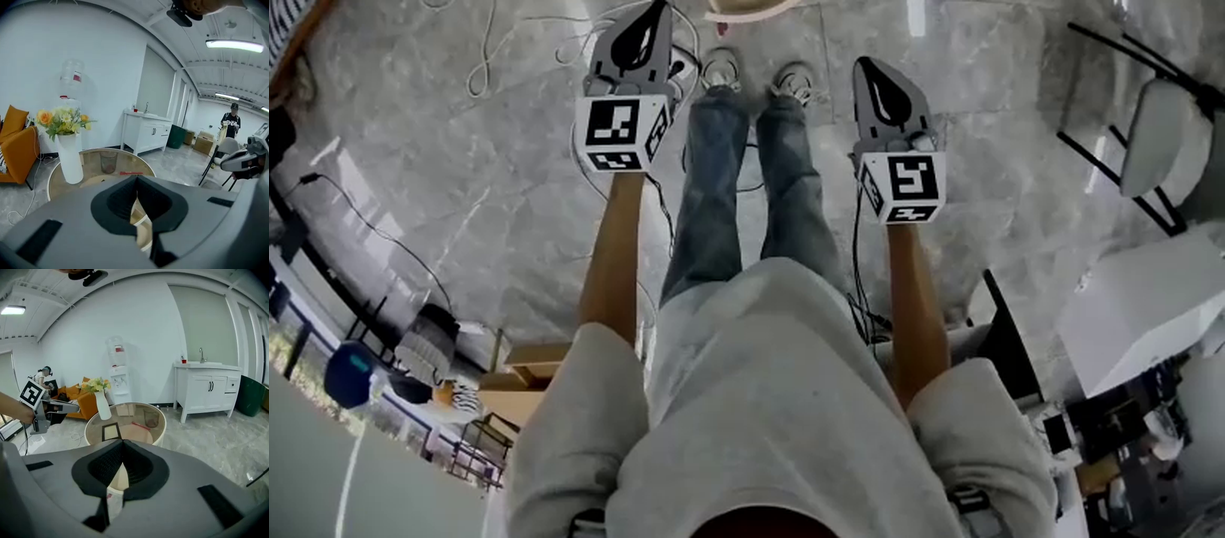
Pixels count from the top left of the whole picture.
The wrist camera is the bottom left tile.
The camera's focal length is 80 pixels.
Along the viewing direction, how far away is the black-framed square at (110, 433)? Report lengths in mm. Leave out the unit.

470

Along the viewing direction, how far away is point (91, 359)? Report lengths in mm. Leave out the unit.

1328

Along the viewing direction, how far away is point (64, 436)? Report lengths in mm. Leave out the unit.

973

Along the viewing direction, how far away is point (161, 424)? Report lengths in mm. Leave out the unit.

511

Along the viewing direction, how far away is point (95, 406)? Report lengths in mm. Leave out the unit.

1333

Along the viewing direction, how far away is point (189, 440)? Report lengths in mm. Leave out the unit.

798

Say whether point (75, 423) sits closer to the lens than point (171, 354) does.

Nope

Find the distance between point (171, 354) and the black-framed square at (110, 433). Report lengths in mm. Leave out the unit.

1385

